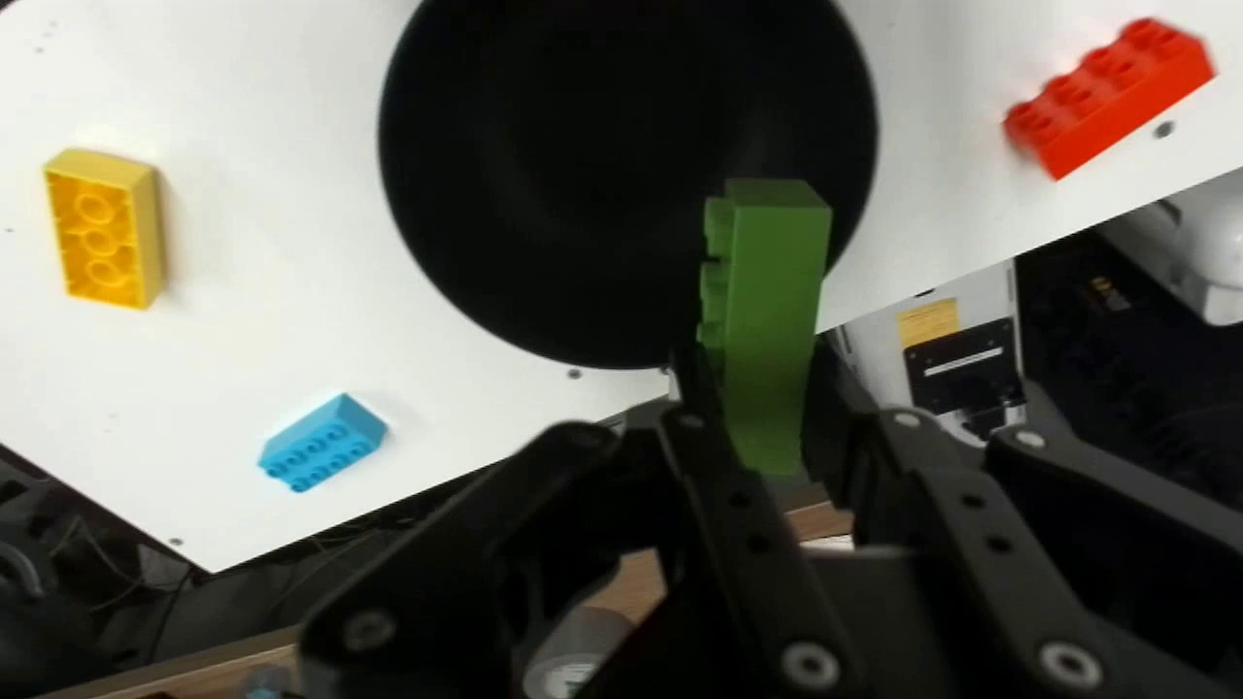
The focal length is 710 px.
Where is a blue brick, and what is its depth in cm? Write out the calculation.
Location: (321, 445)
Edges: (270, 476), (371, 413)
Span in the image = sqrt((371 - 270)^2 + (476 - 413)^2) = 119 px
Physical span ≈ 6.7 cm
Distance = focal length * physical span / span in the image = 710 * 6.7 / 119 = 40.0 cm
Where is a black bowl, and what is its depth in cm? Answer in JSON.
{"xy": [580, 110], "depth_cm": 29.1}
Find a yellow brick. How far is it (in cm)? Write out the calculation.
Location: (101, 185)
Edges: (98, 153), (112, 302)
Span in the image = sqrt((112 - 98)^2 + (302 - 153)^2) = 150 px
Physical span ≈ 6.5 cm
Distance = focal length * physical span / span in the image = 710 * 6.5 / 150 = 30.8 cm
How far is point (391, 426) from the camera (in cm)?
40.5
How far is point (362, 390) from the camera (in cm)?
38.5
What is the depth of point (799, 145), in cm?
27.7
